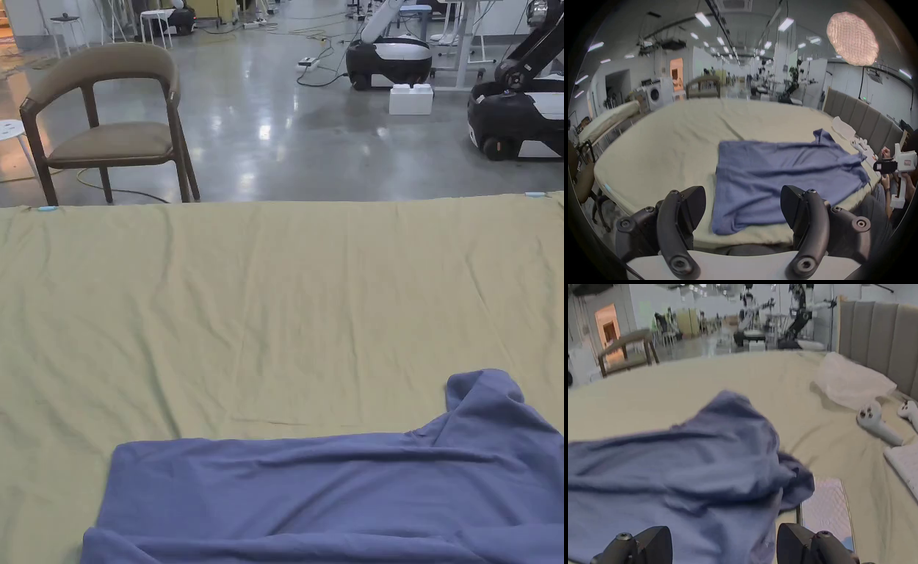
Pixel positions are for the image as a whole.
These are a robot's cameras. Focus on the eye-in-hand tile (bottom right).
Between the spot at (x=827, y=341) and the spot at (x=875, y=377), the lens is nearest to the spot at (x=875, y=377).
Of the spot at (x=863, y=445) and the spot at (x=767, y=323), the one farther from the camera is the spot at (x=767, y=323).
The spot at (x=679, y=304) and the spot at (x=694, y=293) sit about 0.72 meters from each other.
